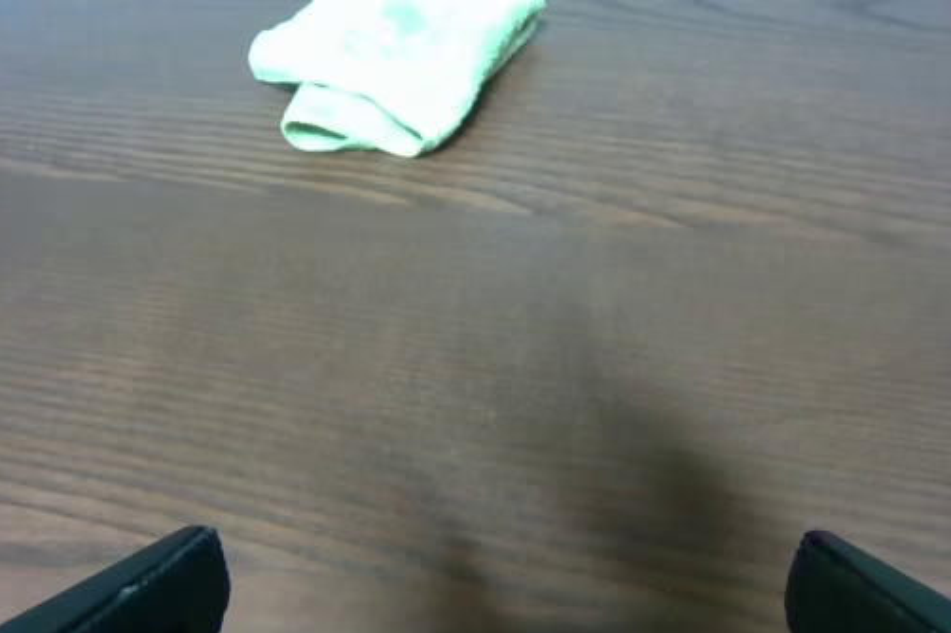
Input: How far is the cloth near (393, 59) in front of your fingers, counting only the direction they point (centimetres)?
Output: 30 cm
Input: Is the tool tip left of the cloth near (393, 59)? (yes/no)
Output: no
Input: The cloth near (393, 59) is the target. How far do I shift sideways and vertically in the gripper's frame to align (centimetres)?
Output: 6 cm to the left, then 6 cm up
